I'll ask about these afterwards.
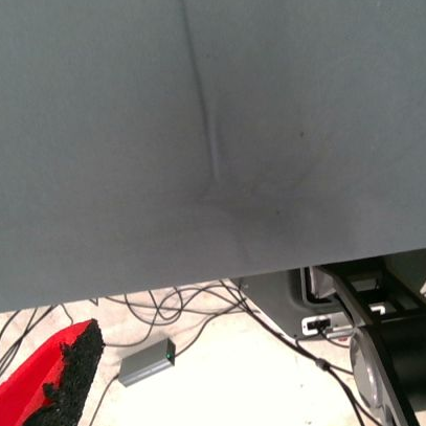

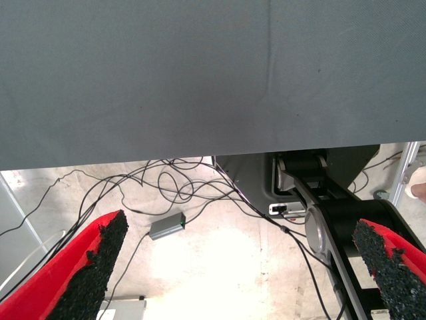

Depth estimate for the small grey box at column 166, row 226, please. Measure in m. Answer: 1.44 meters.
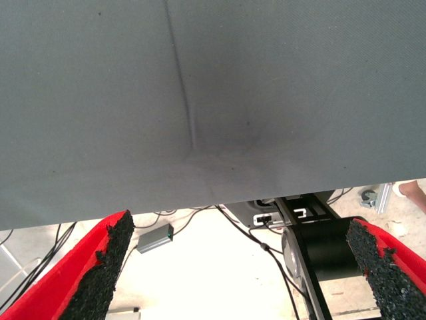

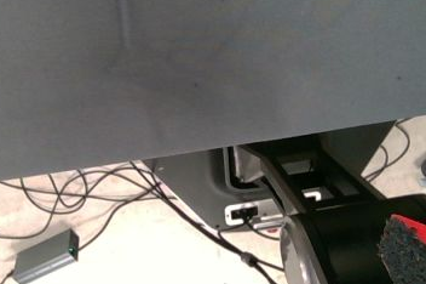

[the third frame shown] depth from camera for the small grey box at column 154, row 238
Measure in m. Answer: 1.42 meters.
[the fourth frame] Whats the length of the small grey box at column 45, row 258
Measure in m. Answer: 0.23 meters.
